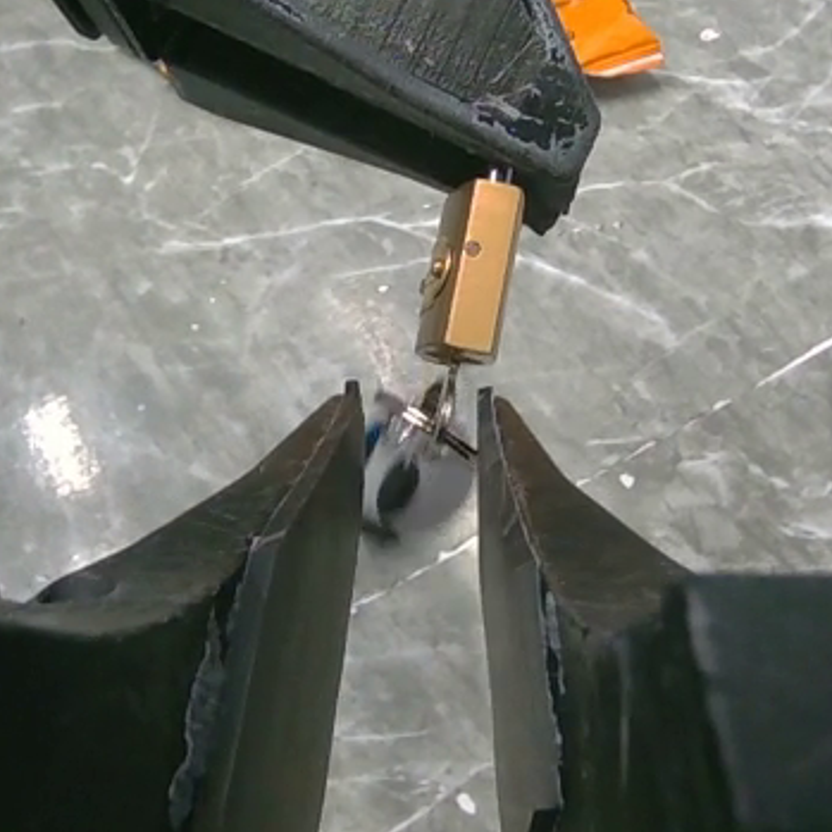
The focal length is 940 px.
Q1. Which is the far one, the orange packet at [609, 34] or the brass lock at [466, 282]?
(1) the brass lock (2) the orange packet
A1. 2

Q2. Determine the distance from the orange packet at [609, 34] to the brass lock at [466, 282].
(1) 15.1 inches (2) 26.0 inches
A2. 1

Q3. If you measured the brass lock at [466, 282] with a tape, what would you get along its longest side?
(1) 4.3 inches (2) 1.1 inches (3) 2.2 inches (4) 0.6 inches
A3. 2

